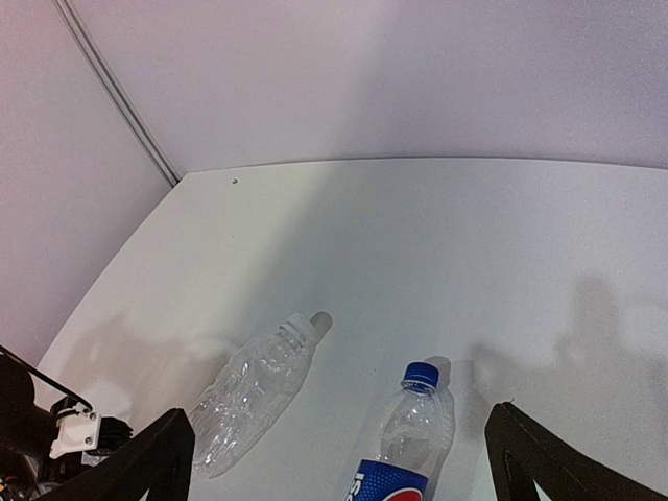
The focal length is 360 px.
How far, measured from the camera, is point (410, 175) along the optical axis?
532 millimetres

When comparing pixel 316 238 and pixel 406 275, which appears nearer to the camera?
pixel 406 275

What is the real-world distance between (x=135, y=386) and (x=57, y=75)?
2.324ft

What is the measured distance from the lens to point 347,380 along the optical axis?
0.34 meters

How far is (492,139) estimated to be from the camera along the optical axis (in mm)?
482

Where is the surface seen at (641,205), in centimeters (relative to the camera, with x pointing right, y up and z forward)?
(39.3, 5.7, 33.8)

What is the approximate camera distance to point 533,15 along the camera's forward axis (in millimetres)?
319

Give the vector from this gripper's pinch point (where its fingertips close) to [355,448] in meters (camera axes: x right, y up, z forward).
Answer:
(0.017, -0.127, 0.195)

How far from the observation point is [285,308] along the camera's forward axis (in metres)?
0.43

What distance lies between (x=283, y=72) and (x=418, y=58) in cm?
22.5

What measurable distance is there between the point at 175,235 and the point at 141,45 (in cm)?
41.5

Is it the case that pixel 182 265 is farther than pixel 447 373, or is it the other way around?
pixel 182 265

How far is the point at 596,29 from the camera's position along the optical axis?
0.29m

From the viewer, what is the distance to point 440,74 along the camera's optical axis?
1.439 feet

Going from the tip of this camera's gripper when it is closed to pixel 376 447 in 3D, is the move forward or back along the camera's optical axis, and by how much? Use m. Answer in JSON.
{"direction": "forward", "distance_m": 0.190}

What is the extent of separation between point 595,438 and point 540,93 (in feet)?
1.35

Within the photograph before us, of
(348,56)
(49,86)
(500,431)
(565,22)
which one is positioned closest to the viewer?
(500,431)

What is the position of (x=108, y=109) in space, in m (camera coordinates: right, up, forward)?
(-0.565, 0.348, 0.713)

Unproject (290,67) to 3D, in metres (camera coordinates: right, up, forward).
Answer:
(-0.073, 0.294, 0.523)

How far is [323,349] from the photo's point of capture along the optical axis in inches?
14.79

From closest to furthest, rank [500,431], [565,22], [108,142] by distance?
[500,431] < [565,22] < [108,142]

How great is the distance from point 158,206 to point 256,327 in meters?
0.55

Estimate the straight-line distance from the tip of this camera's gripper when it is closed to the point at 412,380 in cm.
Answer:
20.4

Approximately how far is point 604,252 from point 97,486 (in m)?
0.45

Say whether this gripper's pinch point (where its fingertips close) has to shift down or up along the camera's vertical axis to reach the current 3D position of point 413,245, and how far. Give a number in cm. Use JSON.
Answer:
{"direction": "up", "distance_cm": 5.7}

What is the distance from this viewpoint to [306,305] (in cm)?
42.7

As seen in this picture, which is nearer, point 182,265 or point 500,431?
point 500,431
